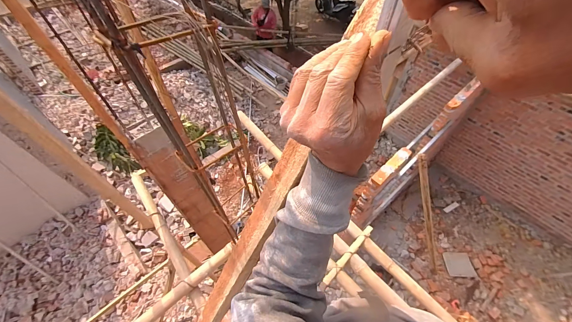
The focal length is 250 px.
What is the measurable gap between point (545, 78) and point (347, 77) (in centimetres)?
10.8

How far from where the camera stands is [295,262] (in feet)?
1.022

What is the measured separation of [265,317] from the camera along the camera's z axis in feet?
0.958

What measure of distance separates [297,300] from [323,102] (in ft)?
0.835

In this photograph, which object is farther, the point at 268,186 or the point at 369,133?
the point at 268,186

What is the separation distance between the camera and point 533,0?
0.282ft

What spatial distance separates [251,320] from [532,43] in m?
0.317

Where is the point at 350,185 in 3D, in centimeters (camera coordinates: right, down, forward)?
(6.8, 2.5, 26.8)

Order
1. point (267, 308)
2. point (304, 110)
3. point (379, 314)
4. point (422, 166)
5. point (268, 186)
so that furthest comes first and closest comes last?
point (422, 166), point (379, 314), point (268, 186), point (267, 308), point (304, 110)

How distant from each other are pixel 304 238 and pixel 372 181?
6.044ft

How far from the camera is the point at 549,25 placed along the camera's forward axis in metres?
0.088

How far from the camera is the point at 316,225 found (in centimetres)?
28.1

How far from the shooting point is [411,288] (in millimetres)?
1324

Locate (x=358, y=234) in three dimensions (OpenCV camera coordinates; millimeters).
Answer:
(423, 425, 1479)

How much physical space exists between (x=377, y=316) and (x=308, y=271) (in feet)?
0.708

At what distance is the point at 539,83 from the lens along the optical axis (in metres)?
0.104

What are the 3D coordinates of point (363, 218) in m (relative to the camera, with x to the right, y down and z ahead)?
(0.821, 0.606, 2.698)

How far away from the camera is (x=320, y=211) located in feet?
0.922

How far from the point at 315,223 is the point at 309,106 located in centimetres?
13.7

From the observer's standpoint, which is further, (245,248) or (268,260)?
(245,248)

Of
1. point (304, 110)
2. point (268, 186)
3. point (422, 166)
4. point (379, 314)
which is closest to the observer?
point (304, 110)

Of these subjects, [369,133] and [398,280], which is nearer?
[369,133]

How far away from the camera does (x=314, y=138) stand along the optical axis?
0.641 feet
